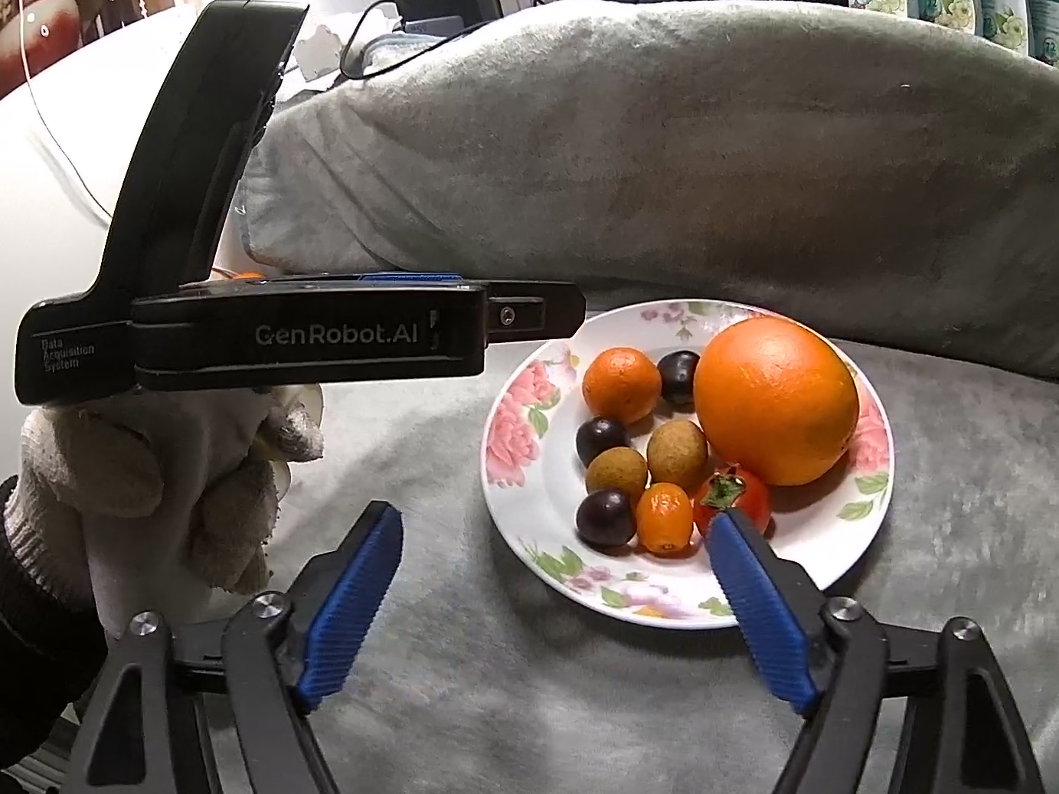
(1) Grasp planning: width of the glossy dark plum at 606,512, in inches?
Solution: 0.9 inches
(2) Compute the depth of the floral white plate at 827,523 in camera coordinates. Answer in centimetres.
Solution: 15.3 centimetres
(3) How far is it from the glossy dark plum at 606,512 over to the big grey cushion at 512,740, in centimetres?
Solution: 9.3 centimetres
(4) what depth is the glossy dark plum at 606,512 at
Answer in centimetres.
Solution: 17.0 centimetres
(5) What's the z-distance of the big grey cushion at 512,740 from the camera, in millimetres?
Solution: 130 millimetres
